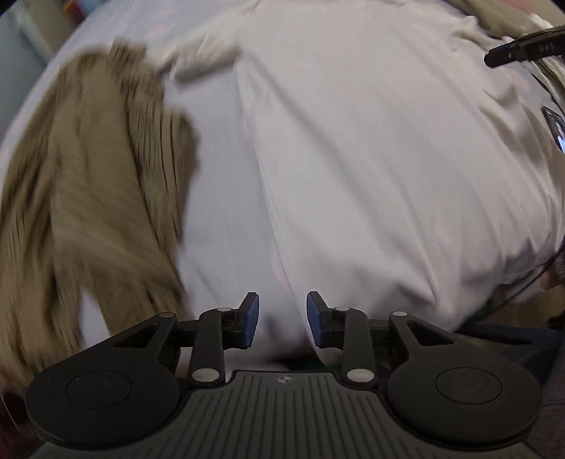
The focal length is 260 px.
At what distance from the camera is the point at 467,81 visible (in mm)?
270

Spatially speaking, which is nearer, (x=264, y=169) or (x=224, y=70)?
(x=264, y=169)

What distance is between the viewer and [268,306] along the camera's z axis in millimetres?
200

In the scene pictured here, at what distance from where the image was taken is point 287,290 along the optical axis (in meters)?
0.201

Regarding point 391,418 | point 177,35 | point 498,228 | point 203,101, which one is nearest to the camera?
point 391,418

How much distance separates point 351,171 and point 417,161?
70 millimetres

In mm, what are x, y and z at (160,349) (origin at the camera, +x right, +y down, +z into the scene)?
(-38, 34, 70)

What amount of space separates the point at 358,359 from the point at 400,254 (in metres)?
0.153

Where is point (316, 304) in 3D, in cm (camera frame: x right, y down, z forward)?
(1.4, 3.0, 11.8)

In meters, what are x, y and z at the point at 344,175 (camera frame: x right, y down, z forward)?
(0.052, -0.056, 0.227)

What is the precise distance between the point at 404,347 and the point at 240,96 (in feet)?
0.956

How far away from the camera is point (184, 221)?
8.88 inches

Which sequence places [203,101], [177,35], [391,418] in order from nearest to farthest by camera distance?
[391,418]
[203,101]
[177,35]

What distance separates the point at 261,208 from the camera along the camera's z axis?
0.732 ft

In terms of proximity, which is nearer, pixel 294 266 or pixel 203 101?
pixel 294 266

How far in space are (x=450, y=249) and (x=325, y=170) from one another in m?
0.133

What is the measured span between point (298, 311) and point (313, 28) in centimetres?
40.9

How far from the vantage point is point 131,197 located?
20.1 centimetres

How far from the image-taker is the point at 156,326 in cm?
8.6

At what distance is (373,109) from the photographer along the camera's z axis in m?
0.251

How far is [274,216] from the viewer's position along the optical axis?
21.9cm

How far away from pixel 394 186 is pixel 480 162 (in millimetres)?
122
